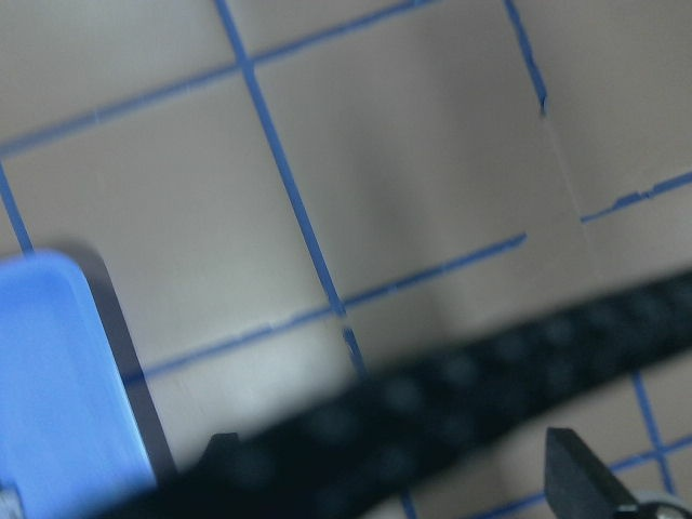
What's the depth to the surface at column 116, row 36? 440 mm
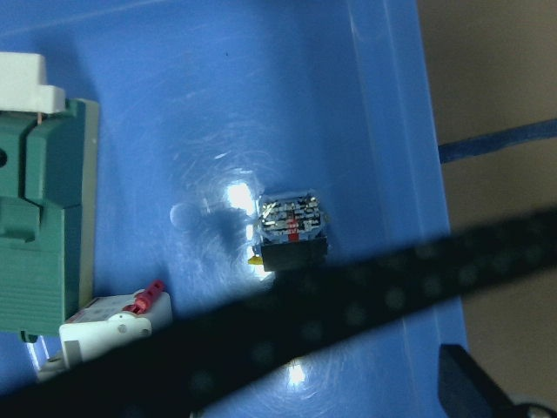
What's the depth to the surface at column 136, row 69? 210 mm
